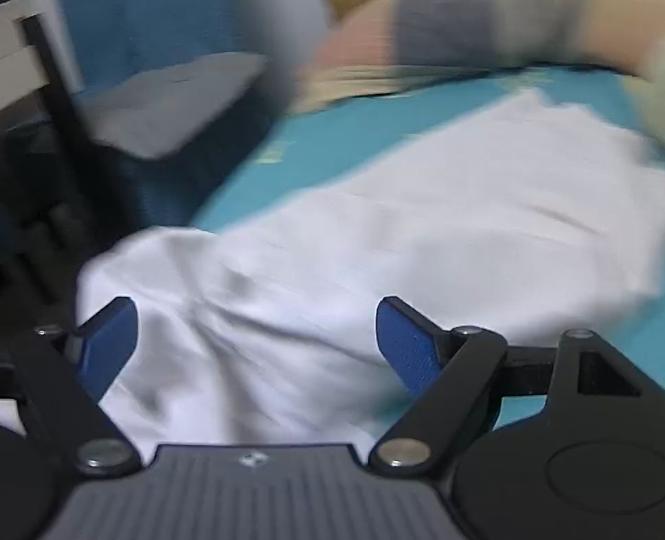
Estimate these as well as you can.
depth from camera for the spot at pixel (616, 383)
I need it in meters. Number only. Answer: 0.081
what depth is the spot at pixel (567, 312) at
I need it in meters. Number only. Answer: 0.257
Is it the spot at pixel (64, 249) or the spot at pixel (400, 34) that's closer to the camera? Answer: spot at pixel (400, 34)
I want to know how far the spot at pixel (562, 398) is from the camera. I need it in meters. Number only. Answer: 0.074
In this picture, how far from the camera is the spot at pixel (194, 23)? I need it in meters. Number only. Answer: 1.019
the camera and the spot at pixel (660, 232) less than 0.2 metres apart? Answer: No.
